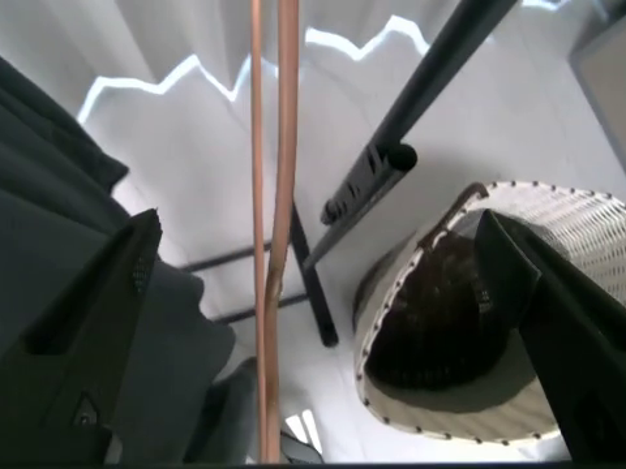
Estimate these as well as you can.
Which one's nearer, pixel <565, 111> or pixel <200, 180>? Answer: pixel <200, 180>
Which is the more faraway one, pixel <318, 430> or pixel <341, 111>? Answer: pixel <341, 111>
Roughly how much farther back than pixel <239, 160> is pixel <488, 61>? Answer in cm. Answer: 17.3
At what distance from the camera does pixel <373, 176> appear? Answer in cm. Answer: 37.1
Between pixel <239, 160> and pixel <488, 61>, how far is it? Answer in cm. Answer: 78.8
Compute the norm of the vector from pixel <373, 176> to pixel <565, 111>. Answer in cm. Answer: 116.5
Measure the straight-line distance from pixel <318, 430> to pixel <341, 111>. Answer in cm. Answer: 82.3
